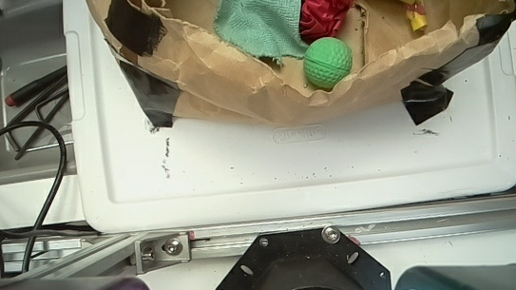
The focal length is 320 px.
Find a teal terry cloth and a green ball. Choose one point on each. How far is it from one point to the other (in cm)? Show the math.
Teal terry cloth: at (258, 7), depth ~ 26.4 cm
Green ball: at (329, 59), depth ~ 25.1 cm
Gap across the image ~ 7.7 cm
Depth gap = 26.4 - 25.1 = 1.3 cm
Distance = sqrt(gap across the image**2 + depth gap**2) = sqrt(7.7**2 + 1.3**2) = 7.8 cm
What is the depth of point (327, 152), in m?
0.288
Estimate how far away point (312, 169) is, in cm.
28.7
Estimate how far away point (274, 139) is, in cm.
28.8
